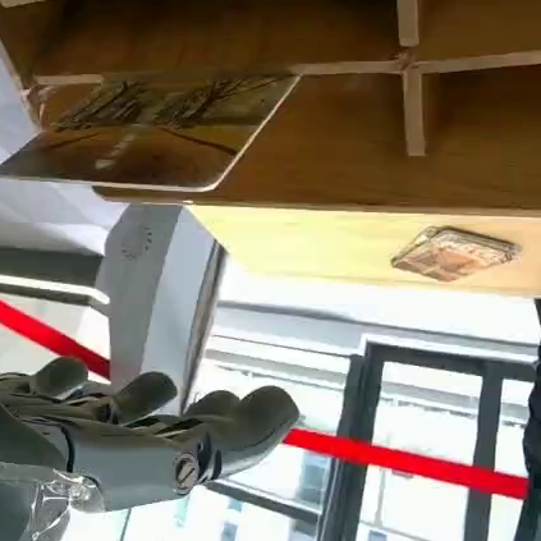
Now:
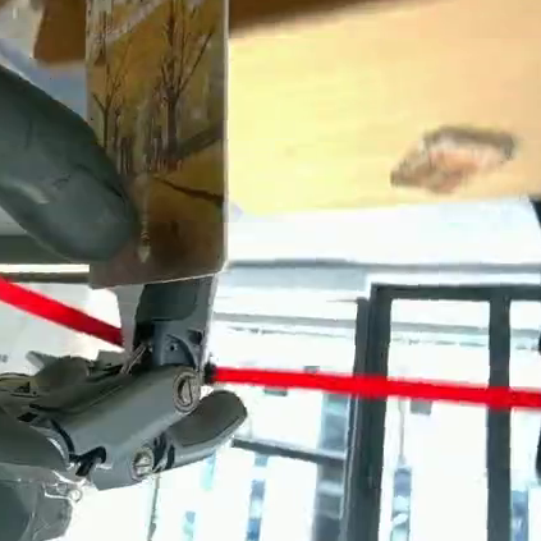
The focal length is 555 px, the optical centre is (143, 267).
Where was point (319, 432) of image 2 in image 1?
[296, 484]
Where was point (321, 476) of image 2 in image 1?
[294, 528]
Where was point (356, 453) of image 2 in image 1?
[331, 511]
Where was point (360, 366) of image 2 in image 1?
[345, 422]
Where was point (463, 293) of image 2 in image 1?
[457, 365]
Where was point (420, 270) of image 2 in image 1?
[416, 334]
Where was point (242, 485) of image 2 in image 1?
[214, 526]
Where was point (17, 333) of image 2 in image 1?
[7, 344]
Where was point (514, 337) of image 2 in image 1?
[504, 415]
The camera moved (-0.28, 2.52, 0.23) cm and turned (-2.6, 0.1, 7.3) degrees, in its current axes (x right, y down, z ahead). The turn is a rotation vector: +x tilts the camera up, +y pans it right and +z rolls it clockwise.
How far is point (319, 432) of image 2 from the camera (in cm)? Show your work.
Same point in image 1: (296, 484)
Lens distortion: small
With the camera's turn undone = (296, 484) rotated by (2.6, -0.1, -7.3) degrees = (317, 435)
Parallax in y = 435 − 432 = 3 px, too small to triangulate
Depth by eye ≈ 378.6 cm
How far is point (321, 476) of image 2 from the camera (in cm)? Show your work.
Same point in image 1: (294, 528)
Lens distortion: small
With the camera's turn undone = (294, 528) rotated by (2.6, -0.1, -7.3) degrees = (320, 477)
Parallax in x = 320 − 321 = -1 px, too small to triangulate
Depth by eye ≈ 370.4 cm
